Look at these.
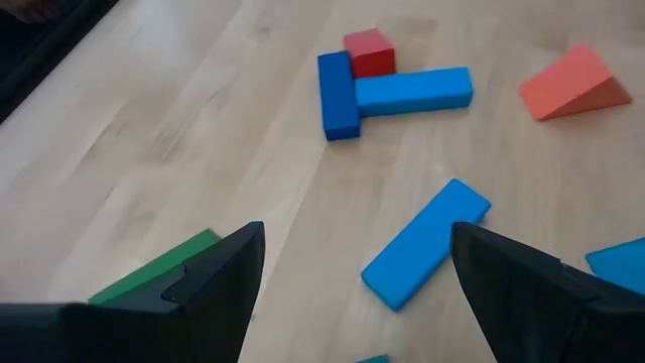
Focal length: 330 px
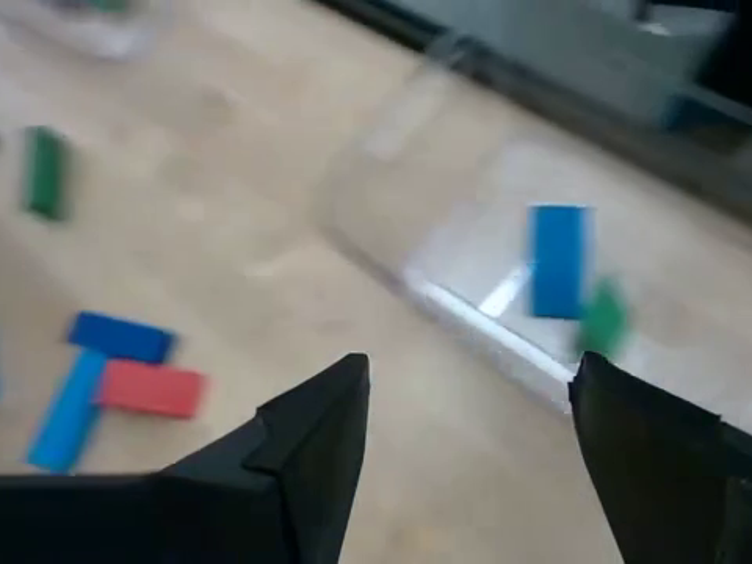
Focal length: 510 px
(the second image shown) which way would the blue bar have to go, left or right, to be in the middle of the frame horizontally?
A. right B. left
B. left
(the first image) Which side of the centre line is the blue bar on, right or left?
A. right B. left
A. right
